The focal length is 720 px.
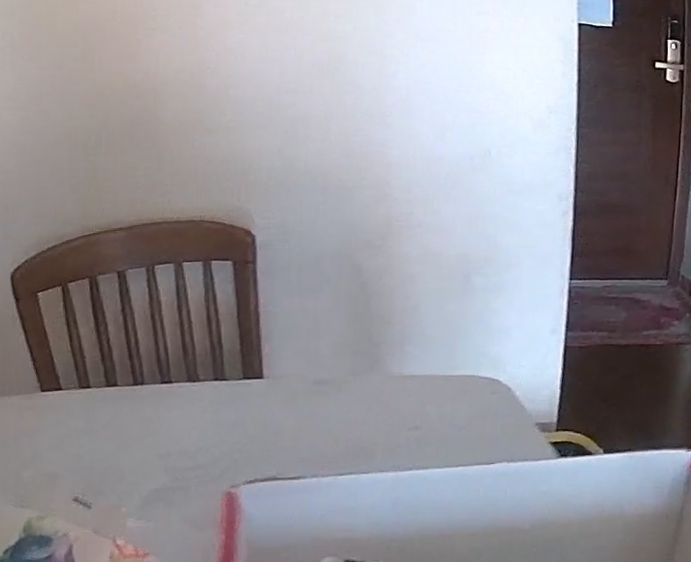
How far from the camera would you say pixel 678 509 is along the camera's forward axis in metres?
0.397

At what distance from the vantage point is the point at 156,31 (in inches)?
48.19

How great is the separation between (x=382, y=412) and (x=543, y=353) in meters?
0.879

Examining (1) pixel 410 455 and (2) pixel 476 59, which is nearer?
(1) pixel 410 455

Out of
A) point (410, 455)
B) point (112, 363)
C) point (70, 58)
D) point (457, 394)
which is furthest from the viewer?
point (112, 363)

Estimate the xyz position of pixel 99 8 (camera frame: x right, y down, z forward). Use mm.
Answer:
(-439, -513, 1201)

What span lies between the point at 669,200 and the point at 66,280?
268.6 cm

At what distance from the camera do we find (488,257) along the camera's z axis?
1391mm

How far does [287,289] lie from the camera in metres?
1.395

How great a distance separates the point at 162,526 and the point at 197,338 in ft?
2.811

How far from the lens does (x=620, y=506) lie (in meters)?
0.395

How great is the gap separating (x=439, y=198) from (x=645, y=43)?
2031mm

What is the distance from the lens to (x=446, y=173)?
52.62 inches

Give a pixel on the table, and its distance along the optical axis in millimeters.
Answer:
(375,428), 638 millimeters

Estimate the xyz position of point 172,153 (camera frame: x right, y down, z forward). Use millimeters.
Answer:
(-317, -242, 1299)

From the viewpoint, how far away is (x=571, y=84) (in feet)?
4.221

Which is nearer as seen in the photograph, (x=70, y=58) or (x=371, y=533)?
(x=371, y=533)

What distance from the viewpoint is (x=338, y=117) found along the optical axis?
1297 millimetres
